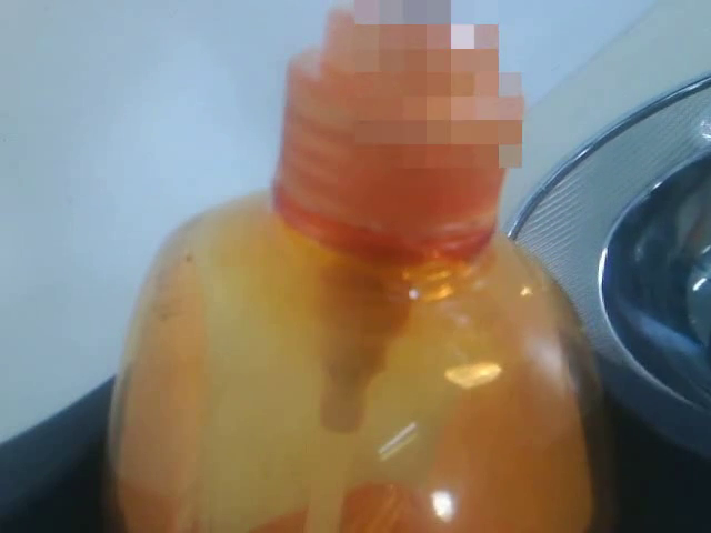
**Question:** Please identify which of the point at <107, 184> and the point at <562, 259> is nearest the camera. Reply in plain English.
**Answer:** The point at <562, 259> sits closer.

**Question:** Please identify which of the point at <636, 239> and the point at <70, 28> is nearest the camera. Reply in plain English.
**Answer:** The point at <636, 239> sits closer.

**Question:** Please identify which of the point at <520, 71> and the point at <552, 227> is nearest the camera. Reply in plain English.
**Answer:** The point at <552, 227> sits closer.

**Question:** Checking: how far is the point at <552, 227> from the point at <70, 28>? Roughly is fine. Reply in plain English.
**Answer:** That's roughly 297 mm.

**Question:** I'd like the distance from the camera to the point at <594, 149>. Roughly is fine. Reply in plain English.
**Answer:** The point at <594, 149> sits about 257 mm away.

